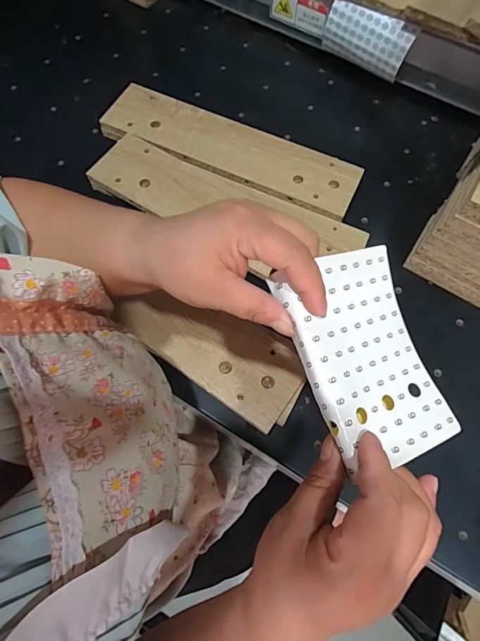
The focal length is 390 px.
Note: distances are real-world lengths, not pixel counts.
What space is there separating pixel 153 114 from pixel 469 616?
1210mm

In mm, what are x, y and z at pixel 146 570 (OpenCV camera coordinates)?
(-58, 155, 244)

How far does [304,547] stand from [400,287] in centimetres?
38.6

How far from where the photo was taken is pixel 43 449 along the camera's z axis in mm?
216

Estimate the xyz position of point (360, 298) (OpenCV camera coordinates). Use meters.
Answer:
(0.080, -0.015, 0.261)

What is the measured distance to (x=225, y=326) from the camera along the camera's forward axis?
0.456 m

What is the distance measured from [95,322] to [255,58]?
0.606m

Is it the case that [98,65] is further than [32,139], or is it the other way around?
[98,65]

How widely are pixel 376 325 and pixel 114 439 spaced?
0.187 m

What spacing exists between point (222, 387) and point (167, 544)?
0.184m

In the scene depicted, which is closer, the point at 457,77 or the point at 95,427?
the point at 95,427

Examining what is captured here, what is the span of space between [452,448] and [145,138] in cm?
55.9

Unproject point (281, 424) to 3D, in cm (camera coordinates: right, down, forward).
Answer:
(4.5, 11.2, 42.4)

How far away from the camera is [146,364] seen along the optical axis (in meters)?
0.321

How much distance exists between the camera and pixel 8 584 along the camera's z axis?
0.187 meters

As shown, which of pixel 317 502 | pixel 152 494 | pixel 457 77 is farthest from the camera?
pixel 457 77

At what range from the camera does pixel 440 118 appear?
2.056 ft

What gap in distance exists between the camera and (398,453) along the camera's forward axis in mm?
233

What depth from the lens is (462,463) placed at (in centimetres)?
42.3

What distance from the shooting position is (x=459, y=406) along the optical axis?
44.5cm

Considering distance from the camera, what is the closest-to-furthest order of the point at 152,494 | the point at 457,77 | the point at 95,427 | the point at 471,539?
the point at 95,427
the point at 152,494
the point at 471,539
the point at 457,77

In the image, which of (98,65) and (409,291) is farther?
(98,65)

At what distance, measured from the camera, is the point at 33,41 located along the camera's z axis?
659mm
